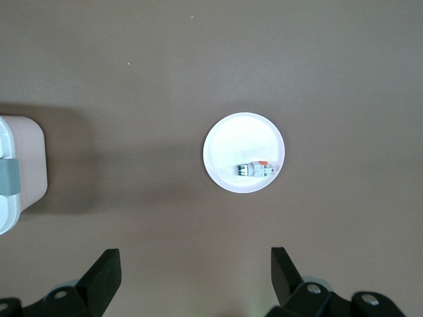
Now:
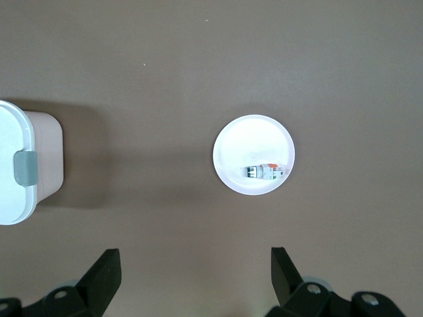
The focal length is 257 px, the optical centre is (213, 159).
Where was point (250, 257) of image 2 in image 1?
[244, 254]
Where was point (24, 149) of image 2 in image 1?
[4, 157]
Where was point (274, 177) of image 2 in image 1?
[265, 174]
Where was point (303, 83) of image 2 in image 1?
[291, 79]
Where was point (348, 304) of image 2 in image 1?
on the gripper
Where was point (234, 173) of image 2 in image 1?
[225, 171]
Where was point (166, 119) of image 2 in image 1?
[153, 119]
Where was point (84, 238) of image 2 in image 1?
[72, 244]
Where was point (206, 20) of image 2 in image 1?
[191, 17]
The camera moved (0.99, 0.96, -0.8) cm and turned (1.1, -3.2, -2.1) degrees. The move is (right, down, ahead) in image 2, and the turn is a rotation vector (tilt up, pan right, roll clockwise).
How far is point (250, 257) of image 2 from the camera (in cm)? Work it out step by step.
Match in image 1: (244, 254)
Lens distortion: small
Without the rotation = (244, 254) rotated by (-1.1, 3.2, 2.1) degrees = (255, 262)
Disparity in x = 255 - 250 = 5 px, too small to triangulate
Depth ≈ 64.4 cm
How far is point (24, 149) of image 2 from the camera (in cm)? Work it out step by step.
Match in image 1: (4, 157)
Lens distortion: small
Without the rotation = (4, 157) rotated by (-1.1, 3.2, 2.1) degrees = (27, 155)
Disparity in y = 155 - 149 = 6 px, too small to triangulate
Depth ≈ 45.9 cm
